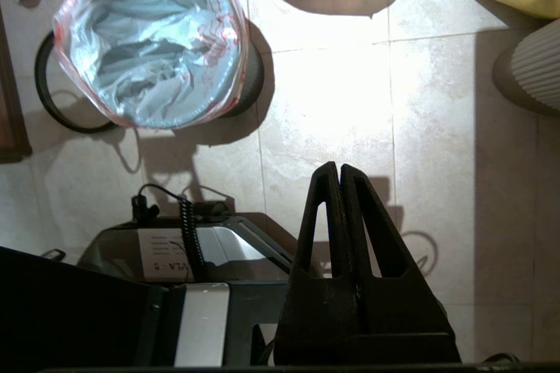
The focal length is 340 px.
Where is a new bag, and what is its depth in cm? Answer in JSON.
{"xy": [151, 62], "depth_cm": 59.4}
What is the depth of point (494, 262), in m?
0.748
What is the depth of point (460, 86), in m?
0.720
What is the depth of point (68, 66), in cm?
51.5
